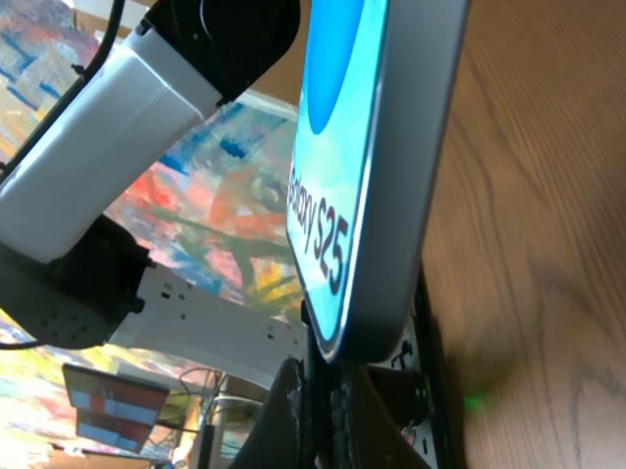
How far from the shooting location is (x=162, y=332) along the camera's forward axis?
0.345 m

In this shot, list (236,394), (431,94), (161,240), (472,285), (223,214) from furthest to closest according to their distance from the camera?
(236,394) > (161,240) > (223,214) > (472,285) > (431,94)

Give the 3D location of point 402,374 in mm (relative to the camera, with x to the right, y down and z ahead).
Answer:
(102, 160, 483)

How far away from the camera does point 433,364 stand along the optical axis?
0.498m

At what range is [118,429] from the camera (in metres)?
1.851

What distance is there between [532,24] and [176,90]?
0.489 m

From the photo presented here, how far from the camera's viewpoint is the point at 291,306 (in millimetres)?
1401

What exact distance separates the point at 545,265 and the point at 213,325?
0.315 m

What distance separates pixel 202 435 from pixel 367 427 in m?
1.508

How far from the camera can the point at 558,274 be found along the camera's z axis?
388 mm

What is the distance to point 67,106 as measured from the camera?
235 mm

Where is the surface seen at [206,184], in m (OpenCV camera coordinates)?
(-0.252, -0.119, 1.001)

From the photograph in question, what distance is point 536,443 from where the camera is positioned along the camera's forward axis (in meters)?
0.362

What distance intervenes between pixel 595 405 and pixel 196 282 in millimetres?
1136

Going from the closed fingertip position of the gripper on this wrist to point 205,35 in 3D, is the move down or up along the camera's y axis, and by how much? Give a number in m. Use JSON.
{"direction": "up", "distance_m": 0.130}

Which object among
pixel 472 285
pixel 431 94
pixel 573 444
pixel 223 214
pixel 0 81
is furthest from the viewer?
pixel 223 214

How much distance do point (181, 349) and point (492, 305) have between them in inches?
12.50

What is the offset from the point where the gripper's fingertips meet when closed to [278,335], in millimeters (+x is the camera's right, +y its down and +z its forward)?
(-32, 63, 313)

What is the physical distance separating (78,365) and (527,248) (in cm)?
160.1

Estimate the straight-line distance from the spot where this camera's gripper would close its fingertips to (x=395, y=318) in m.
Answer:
0.058

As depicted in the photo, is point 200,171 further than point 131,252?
Yes

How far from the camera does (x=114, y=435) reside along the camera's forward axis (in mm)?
1914

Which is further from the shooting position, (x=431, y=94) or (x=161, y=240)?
(x=161, y=240)

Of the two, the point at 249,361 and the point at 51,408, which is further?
the point at 51,408

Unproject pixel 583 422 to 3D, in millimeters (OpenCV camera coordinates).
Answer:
(211, 147, 330)

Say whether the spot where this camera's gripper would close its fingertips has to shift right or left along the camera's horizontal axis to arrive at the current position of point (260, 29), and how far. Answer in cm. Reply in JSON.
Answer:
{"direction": "left", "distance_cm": 2.4}

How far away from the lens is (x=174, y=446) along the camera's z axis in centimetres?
224.8
